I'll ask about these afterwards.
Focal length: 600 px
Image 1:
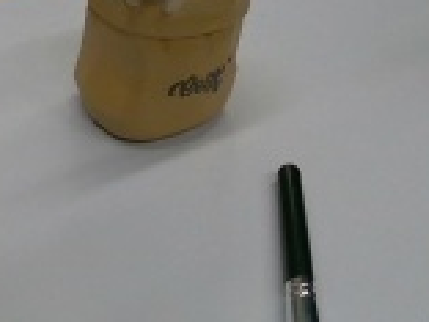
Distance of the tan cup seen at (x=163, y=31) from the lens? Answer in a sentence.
The tan cup seen at (x=163, y=31) lies at roughly 271 mm from the camera.

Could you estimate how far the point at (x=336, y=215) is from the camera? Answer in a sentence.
The point at (x=336, y=215) lies at roughly 291 mm from the camera.

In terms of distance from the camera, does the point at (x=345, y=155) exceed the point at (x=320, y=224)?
yep

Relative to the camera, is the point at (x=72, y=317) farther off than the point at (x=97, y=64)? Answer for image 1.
nope

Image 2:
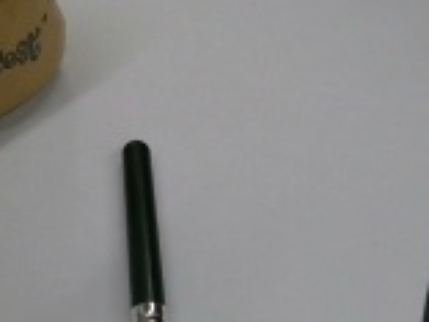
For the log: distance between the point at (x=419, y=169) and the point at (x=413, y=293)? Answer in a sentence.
The direct distance between the point at (x=419, y=169) and the point at (x=413, y=293) works out to 60 mm.

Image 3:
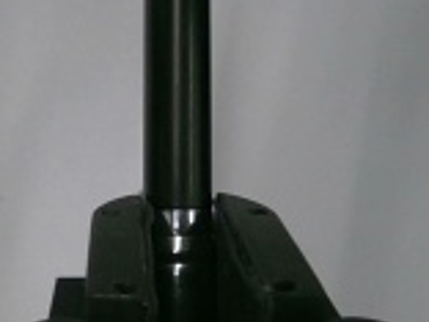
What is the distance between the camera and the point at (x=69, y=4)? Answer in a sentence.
From the viewpoint of this photo, the point at (x=69, y=4) is 217 mm away.

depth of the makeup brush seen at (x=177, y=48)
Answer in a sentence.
Seen from the camera, the makeup brush seen at (x=177, y=48) lies at a depth of 91 mm.

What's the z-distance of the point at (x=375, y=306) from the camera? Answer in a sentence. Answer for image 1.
In camera coordinates, the point at (x=375, y=306) has a depth of 252 mm.

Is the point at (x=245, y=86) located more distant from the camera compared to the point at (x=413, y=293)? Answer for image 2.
yep

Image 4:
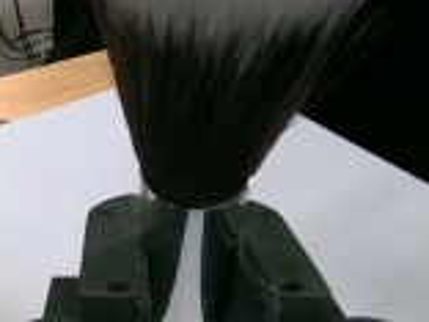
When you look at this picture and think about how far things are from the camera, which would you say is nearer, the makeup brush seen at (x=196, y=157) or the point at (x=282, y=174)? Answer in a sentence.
Of the makeup brush seen at (x=196, y=157) and the point at (x=282, y=174), the one in front from the camera's view is the makeup brush seen at (x=196, y=157).

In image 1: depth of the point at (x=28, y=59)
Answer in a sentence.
Measured from the camera, the point at (x=28, y=59) is 356 mm away.

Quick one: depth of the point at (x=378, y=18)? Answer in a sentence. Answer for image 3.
Along the camera's viewing axis, the point at (x=378, y=18) is 240 mm out.

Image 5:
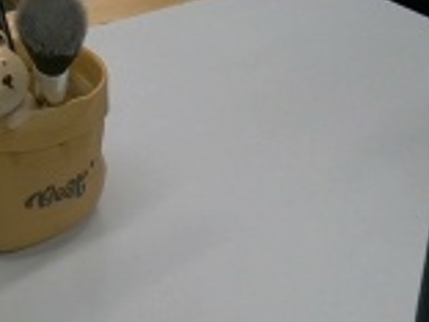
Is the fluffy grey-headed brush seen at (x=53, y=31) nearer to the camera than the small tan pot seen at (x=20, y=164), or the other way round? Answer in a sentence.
Between the small tan pot seen at (x=20, y=164) and the fluffy grey-headed brush seen at (x=53, y=31), the one more in the foreground is the fluffy grey-headed brush.

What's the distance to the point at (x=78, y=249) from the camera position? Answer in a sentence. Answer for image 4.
From where the picture was taken, the point at (x=78, y=249) is about 370 mm away.

